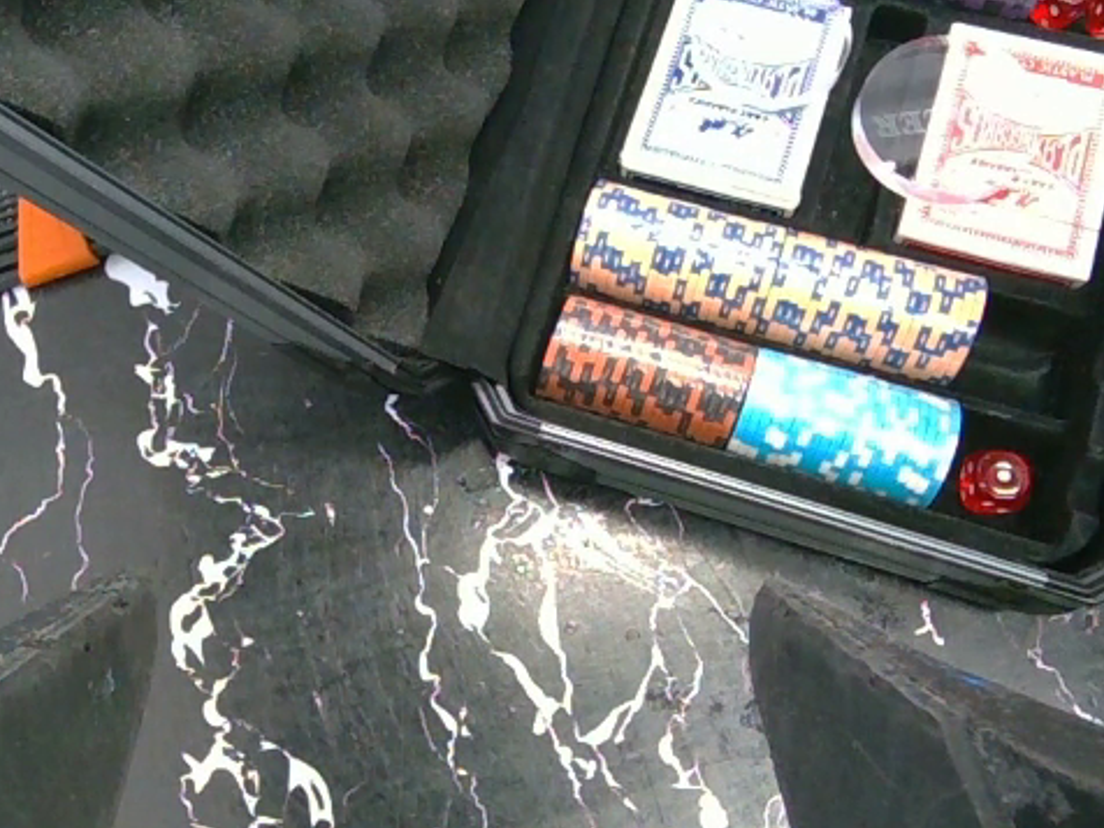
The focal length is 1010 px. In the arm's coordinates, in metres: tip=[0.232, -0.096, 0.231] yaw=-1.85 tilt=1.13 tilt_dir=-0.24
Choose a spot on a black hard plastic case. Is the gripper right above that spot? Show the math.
Black hard plastic case: pixel (1065, 386)
Where the gripper would land: (509, 681)
Gap right in the image ~ 0.196 m
Gap up in the image ~ 0.097 m
Image right, in the arm's axes = (cos(yaw), sin(yaw)) = (cos(-1.85), sin(-1.85)) = (-0.276, -0.961)
Image up, in the arm's axes = (-sin(yaw), cos(yaw)) = (0.961, -0.276)
Move = gap right * image right + gap up * image up = 0.196 * (-0.276, -0.961) + 0.097 * (0.961, -0.276) = (0.039, -0.215) m
Target = tip + move = (0.232, -0.096) + (0.039, -0.215) = (0.271, -0.311) m
Distance to move = sqrt(0.039**2 + (-0.215)**2) = 0.219 m
Lined up (within 0.02 m)? 0.219 >= 0.02, so no
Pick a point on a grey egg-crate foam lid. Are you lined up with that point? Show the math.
Grey egg-crate foam lid: pixel (253, 52)
Where the gripper would land: (509, 681)
Gap right in the image ~ -0.065 m
Gap up in the image ~ 0.168 m
Image right, in the arm's axes = (cos(yaw), sin(yaw)) = (cos(-1.85), sin(-1.85)) = (-0.276, -0.961)
Image up, in the arm's axes = (-sin(yaw), cos(yaw)) = (0.961, -0.276)
Move = gap right * image right + gap up * image up = -0.065 * (-0.276, -0.961) + 0.168 * (0.961, -0.276) = (0.179, 0.016) m
Target = tip + move = (0.232, -0.096) + (0.179, 0.016) = (0.411, -0.080) m
Distance to move = sqrt(0.179**2 + 0.016**2) = 0.180 m
Lined up (within 0.02 m)? 0.180 >= 0.02, so no
